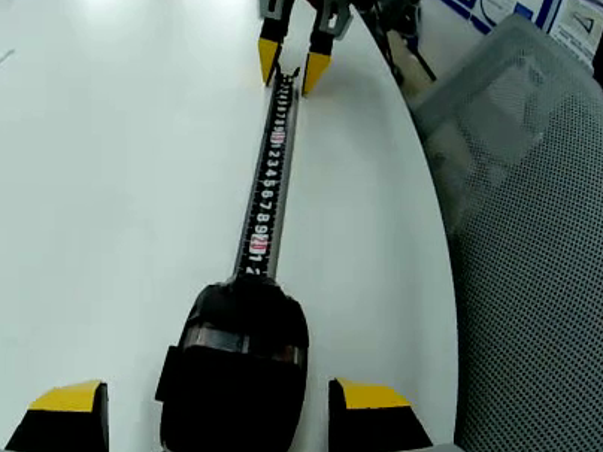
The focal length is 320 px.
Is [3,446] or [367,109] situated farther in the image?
[367,109]

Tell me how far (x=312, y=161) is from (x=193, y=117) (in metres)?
0.11

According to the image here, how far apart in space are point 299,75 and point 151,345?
1.023ft

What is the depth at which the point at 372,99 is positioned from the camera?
0.34 metres

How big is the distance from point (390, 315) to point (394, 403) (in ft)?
0.39

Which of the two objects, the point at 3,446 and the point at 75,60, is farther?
the point at 75,60

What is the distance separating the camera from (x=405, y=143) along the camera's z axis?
1.020 ft

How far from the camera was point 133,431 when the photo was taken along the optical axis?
0.403 ft

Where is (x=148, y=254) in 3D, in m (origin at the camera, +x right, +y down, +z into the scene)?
(-0.094, 0.018, 0.179)

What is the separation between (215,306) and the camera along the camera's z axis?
3.78 inches

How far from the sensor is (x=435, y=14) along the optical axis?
1754 millimetres

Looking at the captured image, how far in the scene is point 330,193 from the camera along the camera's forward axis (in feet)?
0.80

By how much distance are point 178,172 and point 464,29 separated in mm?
2119

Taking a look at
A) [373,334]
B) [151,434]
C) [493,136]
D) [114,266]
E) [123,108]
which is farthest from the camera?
[493,136]

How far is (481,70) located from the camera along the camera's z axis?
0.953 feet

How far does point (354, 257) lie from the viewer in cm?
21.8

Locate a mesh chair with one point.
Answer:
[579, 240]

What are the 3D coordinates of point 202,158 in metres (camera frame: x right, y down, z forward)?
(-0.075, -0.052, 0.232)
